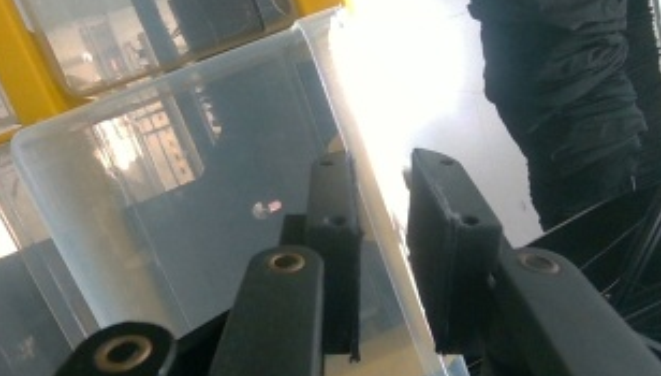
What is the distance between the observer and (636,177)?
59.49 inches

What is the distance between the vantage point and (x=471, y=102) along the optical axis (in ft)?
6.851

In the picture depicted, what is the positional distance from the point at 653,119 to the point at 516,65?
1.629 ft

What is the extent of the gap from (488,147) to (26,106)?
7.180 feet

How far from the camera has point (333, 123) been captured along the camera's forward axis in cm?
11.8

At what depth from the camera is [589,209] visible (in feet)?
4.435

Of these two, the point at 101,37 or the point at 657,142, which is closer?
the point at 101,37

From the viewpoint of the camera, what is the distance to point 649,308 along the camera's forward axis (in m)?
1.183

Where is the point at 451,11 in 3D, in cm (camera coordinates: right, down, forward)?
(52.3, -75.8, 196.0)

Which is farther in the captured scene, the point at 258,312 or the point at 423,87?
the point at 423,87

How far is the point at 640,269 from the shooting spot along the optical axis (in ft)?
3.954

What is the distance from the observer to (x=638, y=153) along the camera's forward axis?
58.43 inches

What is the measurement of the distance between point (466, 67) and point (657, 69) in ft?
2.480

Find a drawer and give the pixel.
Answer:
[211, 233]

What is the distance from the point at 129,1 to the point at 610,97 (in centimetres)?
156.1

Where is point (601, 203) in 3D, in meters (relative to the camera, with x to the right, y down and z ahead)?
(0.807, 0.044, 1.366)

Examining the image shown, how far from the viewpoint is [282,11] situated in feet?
0.492

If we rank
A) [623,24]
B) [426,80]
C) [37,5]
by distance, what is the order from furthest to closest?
[426,80] → [623,24] → [37,5]
